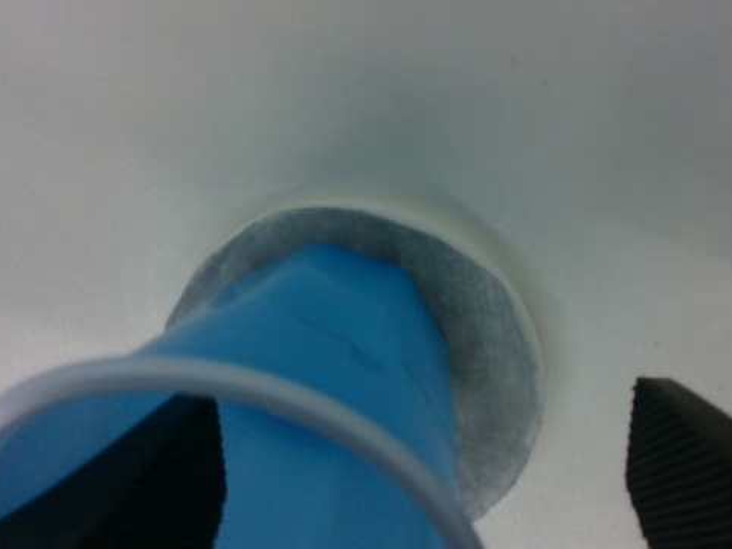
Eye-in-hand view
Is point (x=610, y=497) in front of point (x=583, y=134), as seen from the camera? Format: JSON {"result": false}
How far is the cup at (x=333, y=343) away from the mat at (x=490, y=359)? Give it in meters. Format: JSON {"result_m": 0.033}
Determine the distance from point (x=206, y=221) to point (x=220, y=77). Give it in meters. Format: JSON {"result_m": 0.030}
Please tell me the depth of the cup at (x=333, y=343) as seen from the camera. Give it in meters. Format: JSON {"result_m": 0.141}
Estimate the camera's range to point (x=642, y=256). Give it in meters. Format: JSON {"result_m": 0.134}
